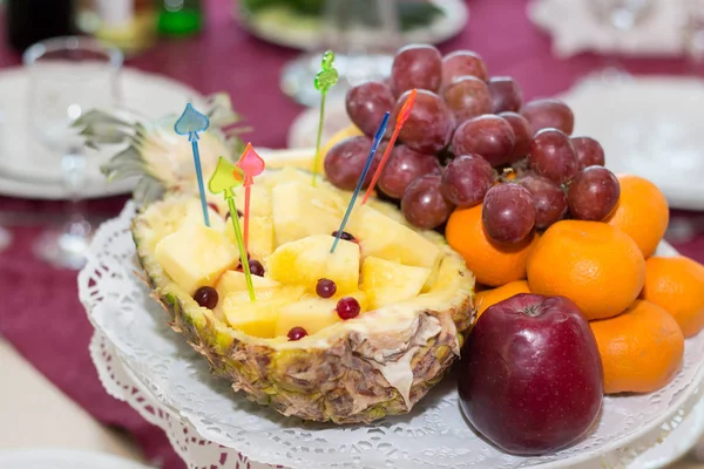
How far does the red apple lie from the point of view of this shot? -> Looking through the camera, the red apple is about 27.1 in away.
Depth-wise, the hollowed pineapple half or the wine glass at (x=53, y=119): which comes first? -> Between the hollowed pineapple half and the wine glass at (x=53, y=119), the lens is nearest to the hollowed pineapple half.
What depth does the camera see the bunch of red grapes at? -> The distance between the lens and the bunch of red grapes is 29.9 in.
Quick one: depth of the cocktail pick at (x=227, y=188)? -> The camera is separated from the cocktail pick at (x=227, y=188) by 26.9 in.
Camera-to-point at (x=33, y=380) range? -> The distance between the lens and the point at (x=33, y=380) is 32.6 in.
Is distance camera to the point at (x=211, y=278) smaller than 20 in? -> No
